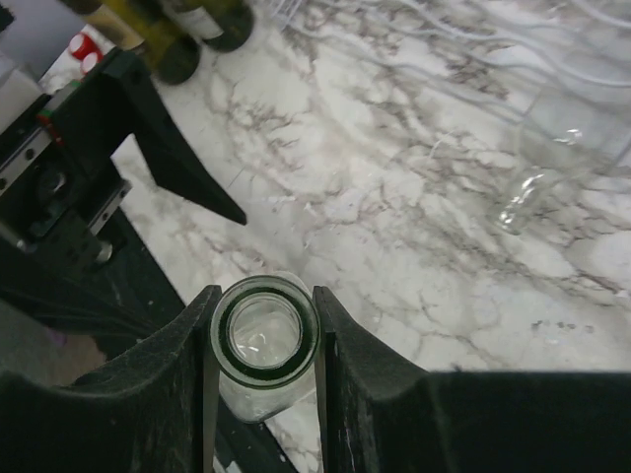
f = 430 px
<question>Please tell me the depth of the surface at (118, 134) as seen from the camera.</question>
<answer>9.6 in</answer>
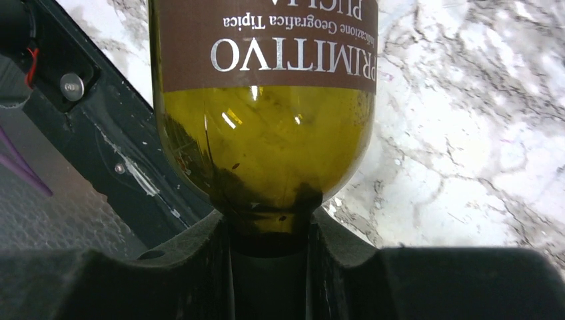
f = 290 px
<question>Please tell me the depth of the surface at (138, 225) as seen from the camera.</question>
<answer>13.3 in</answer>
